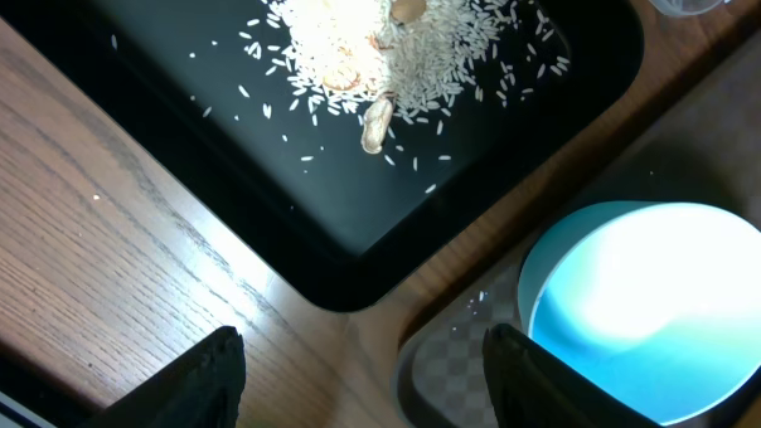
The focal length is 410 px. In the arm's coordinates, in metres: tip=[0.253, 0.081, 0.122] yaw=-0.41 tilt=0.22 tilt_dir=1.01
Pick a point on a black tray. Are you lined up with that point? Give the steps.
Black tray: at (245, 183)
Where the gripper would land: (351, 206)
Error right in the picture ~ -0.057 m
Error up in the picture ~ 0.012 m
Picture right, in the arm's axes = (cos(yaw), sin(yaw)) = (cos(-0.41), sin(-0.41)) = (0.917, -0.399)
Picture up, in the arm's axes = (-sin(yaw), cos(yaw)) = (0.399, 0.917)
Move = error right * picture right + error up * picture up = -0.057 * (0.917, -0.399) + 0.012 * (0.399, 0.917) = (-0.047, 0.034) m
Goal = tip + move = (0.253, 0.081) + (-0.047, 0.034) = (0.206, 0.115) m
Distance to move = sqrt((-0.047)**2 + 0.034**2) = 0.058 m
Lined up (within 0.02 m)? 0.058 >= 0.02, so no
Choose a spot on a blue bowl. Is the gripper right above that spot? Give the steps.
Blue bowl: at (648, 304)
Where the gripper would land: (351, 206)
Error right in the picture ~ 0.171 m
Error up in the picture ~ -0.055 m
Picture right, in the arm's axes = (cos(yaw), sin(yaw)) = (cos(-0.41), sin(-0.41)) = (0.917, -0.399)
Picture up, in the arm's axes = (-sin(yaw), cos(yaw)) = (0.399, 0.917)
Move = error right * picture right + error up * picture up = 0.171 * (0.917, -0.399) + (-0.055) * (0.399, 0.917) = (0.135, -0.119) m
Goal = tip + move = (0.253, 0.081) + (0.135, -0.119) = (0.388, -0.038) m
Distance to move = sqrt(0.135**2 + (-0.119)**2) = 0.180 m
Lined up (within 0.02 m)? 0.180 >= 0.02, so no
